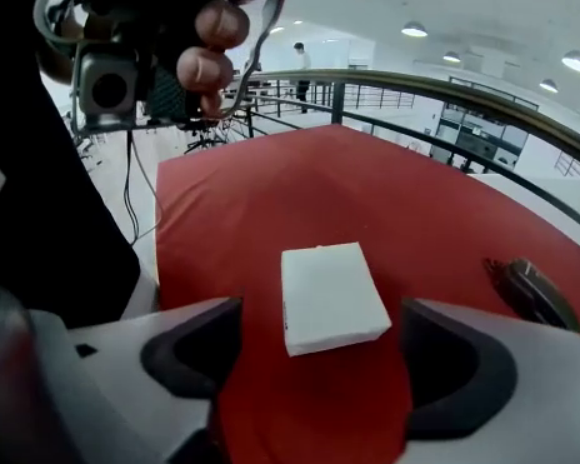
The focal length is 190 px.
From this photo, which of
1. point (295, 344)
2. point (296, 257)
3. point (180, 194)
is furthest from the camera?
point (180, 194)

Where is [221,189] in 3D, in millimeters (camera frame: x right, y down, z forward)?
(-163, -98, 431)

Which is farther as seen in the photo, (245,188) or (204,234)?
(245,188)

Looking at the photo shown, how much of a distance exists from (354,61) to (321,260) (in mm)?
7381

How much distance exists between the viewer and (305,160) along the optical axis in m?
0.521

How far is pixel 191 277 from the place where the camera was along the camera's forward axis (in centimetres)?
26.7

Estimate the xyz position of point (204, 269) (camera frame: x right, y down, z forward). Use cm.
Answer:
(-12.9, 5.8, 27.7)

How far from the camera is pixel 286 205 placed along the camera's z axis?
0.375 metres

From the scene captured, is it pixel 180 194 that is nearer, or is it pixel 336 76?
pixel 180 194

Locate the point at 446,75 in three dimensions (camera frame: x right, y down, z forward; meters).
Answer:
(5.197, -5.185, 3.692)

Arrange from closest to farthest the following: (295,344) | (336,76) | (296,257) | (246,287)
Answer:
(295,344) → (296,257) → (246,287) → (336,76)

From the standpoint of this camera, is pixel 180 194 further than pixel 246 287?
Yes

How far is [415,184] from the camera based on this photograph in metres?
0.412

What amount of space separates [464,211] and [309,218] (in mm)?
364

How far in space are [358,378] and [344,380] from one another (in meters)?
0.014

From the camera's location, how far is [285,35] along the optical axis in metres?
3.936

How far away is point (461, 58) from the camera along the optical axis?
2775 mm

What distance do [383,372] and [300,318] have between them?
11.2 cm

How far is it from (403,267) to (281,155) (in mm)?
463

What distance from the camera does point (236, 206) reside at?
1.243 feet

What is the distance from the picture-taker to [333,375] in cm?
17.0

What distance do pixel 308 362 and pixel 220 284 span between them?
15.1cm

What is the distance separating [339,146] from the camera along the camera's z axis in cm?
59.8
